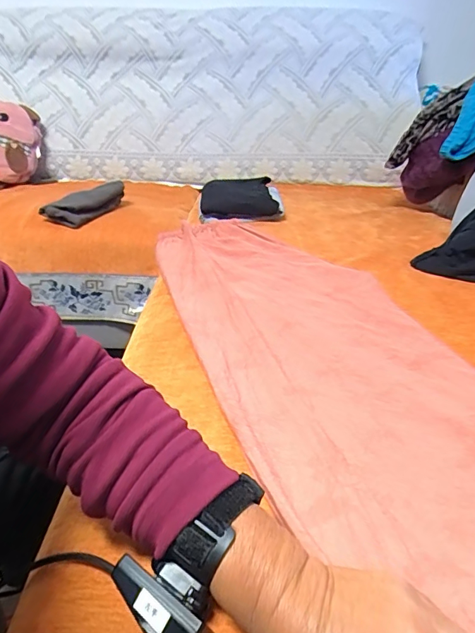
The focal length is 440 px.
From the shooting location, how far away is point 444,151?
3.333 feet

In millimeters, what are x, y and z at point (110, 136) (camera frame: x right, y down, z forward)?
(-429, -611, 1484)

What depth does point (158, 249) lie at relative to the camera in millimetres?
836

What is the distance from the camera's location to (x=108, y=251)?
39.81 inches

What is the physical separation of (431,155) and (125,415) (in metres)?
1.01

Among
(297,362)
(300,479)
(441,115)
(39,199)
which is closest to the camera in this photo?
(300,479)

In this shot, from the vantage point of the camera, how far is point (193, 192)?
1.50m

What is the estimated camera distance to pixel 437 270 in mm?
776

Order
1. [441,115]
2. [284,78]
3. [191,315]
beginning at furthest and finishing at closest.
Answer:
[284,78] > [441,115] > [191,315]

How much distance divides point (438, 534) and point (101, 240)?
0.90m

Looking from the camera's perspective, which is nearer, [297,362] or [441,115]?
[297,362]

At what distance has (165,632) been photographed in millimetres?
255

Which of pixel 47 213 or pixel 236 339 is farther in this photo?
pixel 47 213

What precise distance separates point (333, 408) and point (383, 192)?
45.59 inches

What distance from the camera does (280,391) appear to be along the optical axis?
18.03 inches

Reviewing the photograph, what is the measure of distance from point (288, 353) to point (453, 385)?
0.18 m

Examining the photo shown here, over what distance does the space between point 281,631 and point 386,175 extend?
1.48 m

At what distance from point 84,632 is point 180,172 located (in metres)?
1.44

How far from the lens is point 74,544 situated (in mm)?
335

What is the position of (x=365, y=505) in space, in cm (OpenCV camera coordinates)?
(10.0, 14.8, 34.3)

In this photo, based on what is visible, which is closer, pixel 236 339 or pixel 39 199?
pixel 236 339

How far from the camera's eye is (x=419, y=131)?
1079mm

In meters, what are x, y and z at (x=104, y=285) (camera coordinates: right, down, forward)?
(-0.316, -0.073, 1.040)
